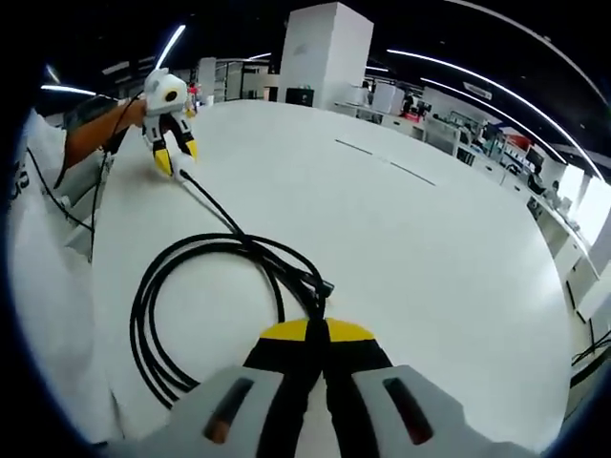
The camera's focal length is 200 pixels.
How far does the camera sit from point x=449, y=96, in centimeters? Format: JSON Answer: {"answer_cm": 440.6}
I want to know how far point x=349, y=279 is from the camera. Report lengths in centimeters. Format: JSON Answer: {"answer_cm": 17.1}
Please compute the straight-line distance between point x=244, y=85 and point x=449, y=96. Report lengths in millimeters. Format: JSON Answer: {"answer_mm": 7013}
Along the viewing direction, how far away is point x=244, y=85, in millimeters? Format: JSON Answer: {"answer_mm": 5394}
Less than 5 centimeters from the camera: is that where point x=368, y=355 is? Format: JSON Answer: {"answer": false}
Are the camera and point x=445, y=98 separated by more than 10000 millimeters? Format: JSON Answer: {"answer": false}
